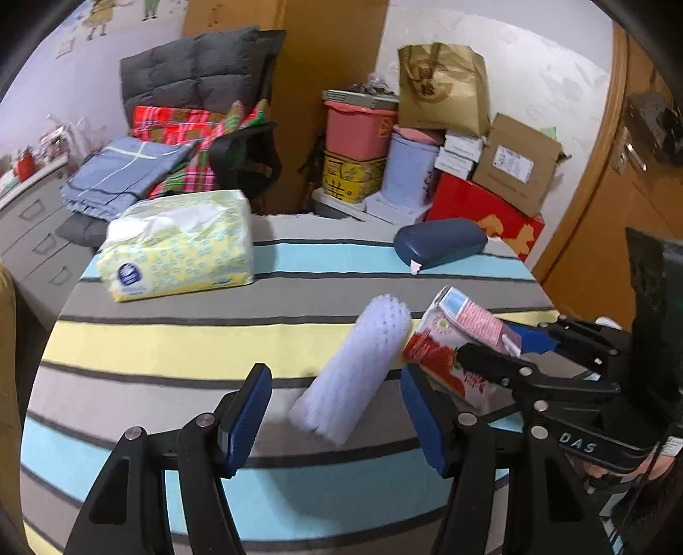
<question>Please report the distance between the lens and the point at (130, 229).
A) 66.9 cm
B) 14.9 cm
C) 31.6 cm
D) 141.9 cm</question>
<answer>B) 14.9 cm</answer>
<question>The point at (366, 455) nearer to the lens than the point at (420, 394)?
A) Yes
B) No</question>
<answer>B) No</answer>
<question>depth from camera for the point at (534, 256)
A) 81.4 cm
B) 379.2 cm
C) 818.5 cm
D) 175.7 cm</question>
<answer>A) 81.4 cm</answer>
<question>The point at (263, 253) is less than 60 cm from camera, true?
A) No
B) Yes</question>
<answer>B) Yes</answer>
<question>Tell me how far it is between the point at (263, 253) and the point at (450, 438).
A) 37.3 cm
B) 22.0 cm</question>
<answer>B) 22.0 cm</answer>
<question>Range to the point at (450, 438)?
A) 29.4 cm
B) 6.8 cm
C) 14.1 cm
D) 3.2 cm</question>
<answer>B) 6.8 cm</answer>
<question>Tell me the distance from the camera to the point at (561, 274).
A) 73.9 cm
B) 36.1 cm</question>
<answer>A) 73.9 cm</answer>
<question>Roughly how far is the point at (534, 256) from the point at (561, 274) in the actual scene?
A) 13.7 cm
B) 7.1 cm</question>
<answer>A) 13.7 cm</answer>
